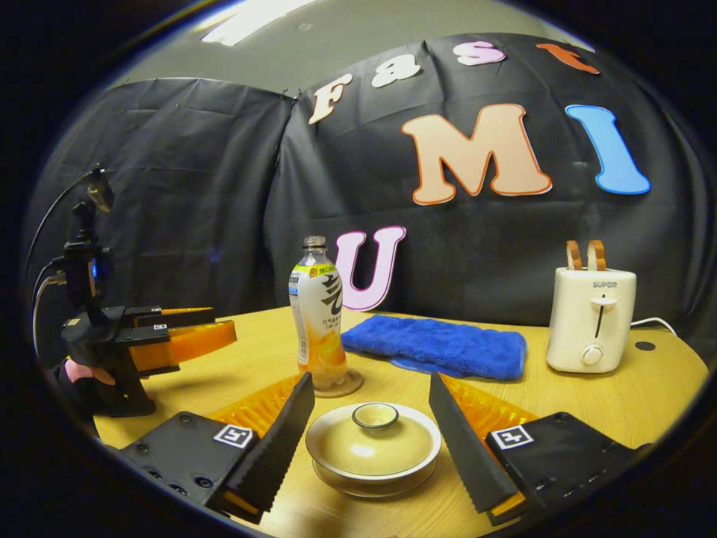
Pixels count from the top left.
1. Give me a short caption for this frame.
Gripper reaching toward a lidded bowl on a table
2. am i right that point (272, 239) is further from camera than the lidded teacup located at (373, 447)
Yes.
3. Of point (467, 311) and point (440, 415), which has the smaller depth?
Point (440, 415).
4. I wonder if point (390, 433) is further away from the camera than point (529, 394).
No.
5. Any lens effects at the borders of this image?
fisheye distortion with dark, vignetted corners
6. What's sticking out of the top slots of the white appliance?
two slices of bread
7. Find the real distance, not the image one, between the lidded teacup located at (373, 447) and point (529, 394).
24.0cm.
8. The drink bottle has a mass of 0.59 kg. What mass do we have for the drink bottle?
0.59 kg
